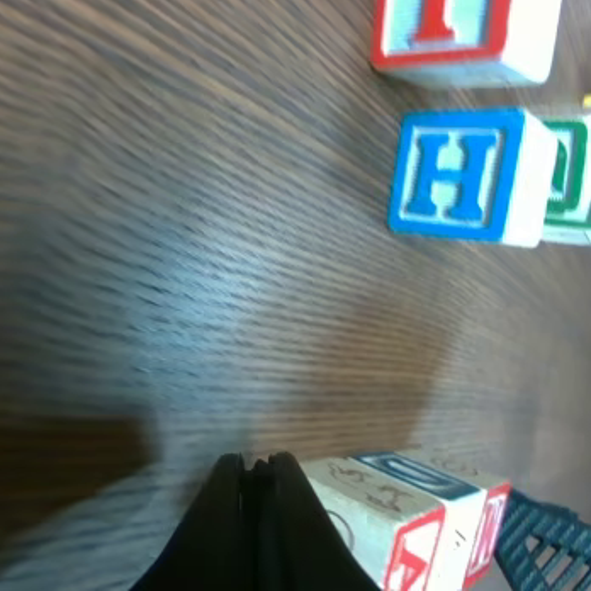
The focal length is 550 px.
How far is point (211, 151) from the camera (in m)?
0.09
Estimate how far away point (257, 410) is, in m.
0.12
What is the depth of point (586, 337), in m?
0.41
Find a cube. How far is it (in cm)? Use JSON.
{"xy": [464, 29], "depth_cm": 10.8}
